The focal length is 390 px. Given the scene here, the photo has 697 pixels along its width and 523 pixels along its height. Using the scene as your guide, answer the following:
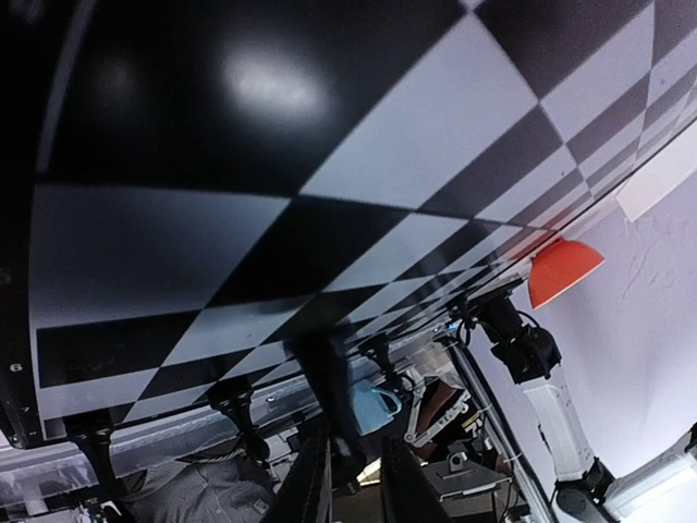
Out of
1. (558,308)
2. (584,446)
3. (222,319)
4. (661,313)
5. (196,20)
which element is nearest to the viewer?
(196,20)

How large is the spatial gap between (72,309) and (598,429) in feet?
2.994

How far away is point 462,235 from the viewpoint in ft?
0.362

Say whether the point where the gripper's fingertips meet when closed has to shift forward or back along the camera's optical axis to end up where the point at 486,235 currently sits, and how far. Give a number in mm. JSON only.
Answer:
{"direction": "forward", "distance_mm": 32}

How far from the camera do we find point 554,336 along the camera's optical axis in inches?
28.32

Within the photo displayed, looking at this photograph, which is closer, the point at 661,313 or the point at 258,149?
the point at 258,149

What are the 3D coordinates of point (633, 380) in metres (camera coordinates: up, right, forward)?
(-0.238, 0.568, 0.601)

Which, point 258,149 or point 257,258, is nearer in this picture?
point 258,149

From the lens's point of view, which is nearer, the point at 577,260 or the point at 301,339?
the point at 301,339

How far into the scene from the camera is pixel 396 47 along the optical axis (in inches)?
1.39

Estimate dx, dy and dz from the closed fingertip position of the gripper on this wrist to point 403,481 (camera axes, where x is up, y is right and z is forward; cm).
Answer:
(0.5, 1.0, -2.4)

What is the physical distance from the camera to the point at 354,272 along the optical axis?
0.093 m

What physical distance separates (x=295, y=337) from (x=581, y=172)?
0.113m

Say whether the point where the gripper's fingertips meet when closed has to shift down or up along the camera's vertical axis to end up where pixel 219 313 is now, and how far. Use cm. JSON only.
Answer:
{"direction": "up", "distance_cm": 4.0}

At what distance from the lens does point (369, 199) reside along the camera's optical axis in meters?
0.063

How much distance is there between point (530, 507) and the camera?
2.460ft

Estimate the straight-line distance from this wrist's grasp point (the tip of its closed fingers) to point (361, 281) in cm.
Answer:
4.6

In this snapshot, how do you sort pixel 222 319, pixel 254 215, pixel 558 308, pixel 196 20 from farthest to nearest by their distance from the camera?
1. pixel 558 308
2. pixel 222 319
3. pixel 254 215
4. pixel 196 20

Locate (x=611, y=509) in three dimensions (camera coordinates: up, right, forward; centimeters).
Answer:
(-37.4, 39.6, 40.2)

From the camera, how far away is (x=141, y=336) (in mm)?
66

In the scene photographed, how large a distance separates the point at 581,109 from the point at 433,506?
0.276 ft

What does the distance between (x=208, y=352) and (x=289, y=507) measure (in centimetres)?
4.7

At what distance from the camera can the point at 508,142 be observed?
0.218 feet

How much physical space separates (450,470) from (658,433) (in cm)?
56.4

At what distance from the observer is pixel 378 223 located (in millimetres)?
73

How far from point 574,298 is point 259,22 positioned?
0.807 m

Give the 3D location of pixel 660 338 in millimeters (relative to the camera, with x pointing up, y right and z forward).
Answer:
(-146, 595, 560)
